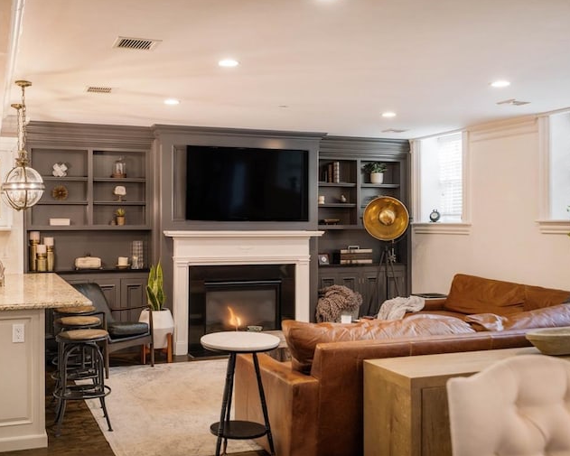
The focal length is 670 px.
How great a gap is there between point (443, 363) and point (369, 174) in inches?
221

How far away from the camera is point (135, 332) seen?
6448 mm

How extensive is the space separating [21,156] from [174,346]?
2.93m

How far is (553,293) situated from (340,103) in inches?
102

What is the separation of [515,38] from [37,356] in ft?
11.7

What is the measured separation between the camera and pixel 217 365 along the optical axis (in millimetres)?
6679

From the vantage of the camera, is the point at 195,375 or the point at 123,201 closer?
the point at 195,375

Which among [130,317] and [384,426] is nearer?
[384,426]

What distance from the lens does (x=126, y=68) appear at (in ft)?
15.5

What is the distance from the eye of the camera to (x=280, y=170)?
25.9 feet

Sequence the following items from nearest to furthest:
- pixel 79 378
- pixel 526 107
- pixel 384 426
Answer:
pixel 384 426 → pixel 79 378 → pixel 526 107

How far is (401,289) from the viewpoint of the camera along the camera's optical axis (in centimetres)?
870

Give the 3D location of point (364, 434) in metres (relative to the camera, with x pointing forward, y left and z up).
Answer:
(3.43, -0.41, -1.06)

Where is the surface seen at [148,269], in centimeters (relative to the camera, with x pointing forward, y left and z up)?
(756, 154, -47)

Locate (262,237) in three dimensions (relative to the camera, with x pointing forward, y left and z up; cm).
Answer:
(772, 26, -10)

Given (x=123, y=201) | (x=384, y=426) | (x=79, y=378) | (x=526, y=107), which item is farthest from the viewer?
(x=123, y=201)

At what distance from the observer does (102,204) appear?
771 centimetres

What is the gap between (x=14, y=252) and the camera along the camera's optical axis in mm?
7170

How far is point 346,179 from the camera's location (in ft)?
28.7

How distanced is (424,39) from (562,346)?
1.94 metres

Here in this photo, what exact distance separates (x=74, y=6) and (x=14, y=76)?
1681 millimetres

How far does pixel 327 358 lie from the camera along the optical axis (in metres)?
3.51

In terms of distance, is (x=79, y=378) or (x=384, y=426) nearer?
(x=384, y=426)
